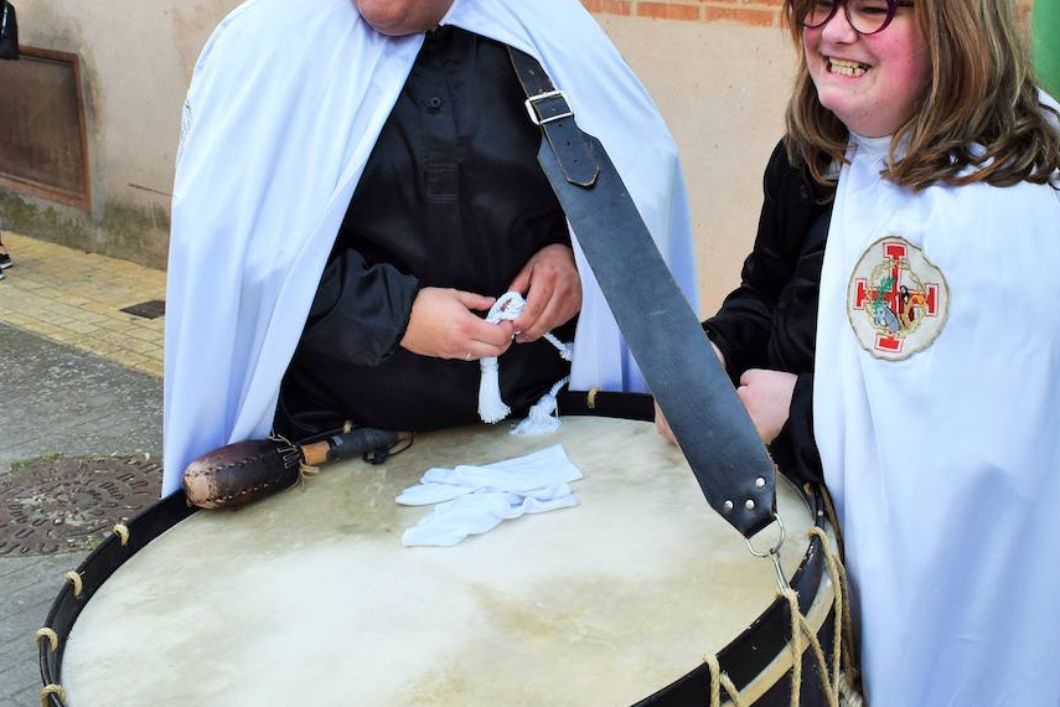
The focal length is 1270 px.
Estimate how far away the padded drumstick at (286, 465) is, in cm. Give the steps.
Opposite edges: (189, 503), (408, 433)
True size ≈ 38.5 cm
Size in pixels = sqrt((408 - 189)^2 + (503 - 433)^2) = 230 px
Distance = focal length * true size / size in pixels = 1270 * 38.5 / 230 = 212.6 cm
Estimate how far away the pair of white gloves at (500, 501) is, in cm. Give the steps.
Opposite edges: (399, 504), (578, 470)
True size ≈ 29.7 cm
Size in pixels = sqrt((578 - 399)^2 + (504 - 470)^2) = 182 px
Distance = focal length * true size / size in pixels = 1270 * 29.7 / 182 = 207.2 cm
